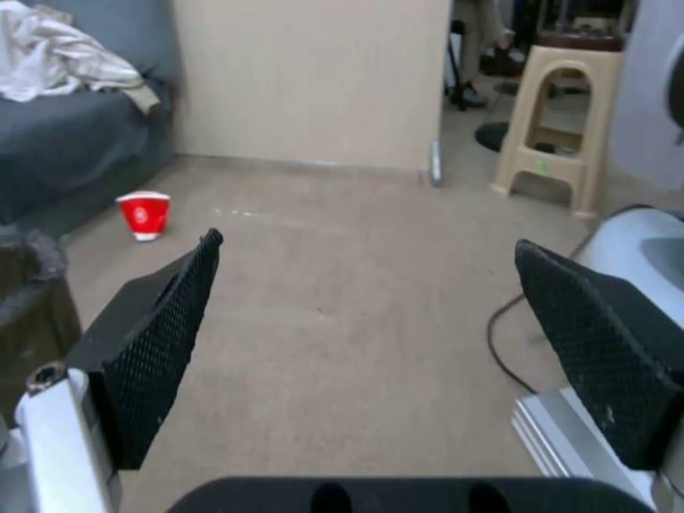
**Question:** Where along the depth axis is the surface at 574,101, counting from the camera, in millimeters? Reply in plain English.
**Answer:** The z-distance from the camera to the surface at 574,101 is 2479 millimeters.

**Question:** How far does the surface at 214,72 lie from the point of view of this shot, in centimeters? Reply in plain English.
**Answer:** From the lens, the surface at 214,72 is about 146 centimeters away.

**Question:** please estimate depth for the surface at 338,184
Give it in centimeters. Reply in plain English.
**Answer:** In camera coordinates, the surface at 338,184 has a depth of 140 centimeters.

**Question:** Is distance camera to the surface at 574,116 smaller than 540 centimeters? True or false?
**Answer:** True

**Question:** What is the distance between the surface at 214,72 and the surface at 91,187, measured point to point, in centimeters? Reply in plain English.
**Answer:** The direct distance between the surface at 214,72 and the surface at 91,187 works out to 60 centimeters.

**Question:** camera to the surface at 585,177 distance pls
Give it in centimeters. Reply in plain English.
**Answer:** Along the camera's viewing axis, the surface at 585,177 is 116 centimeters out.

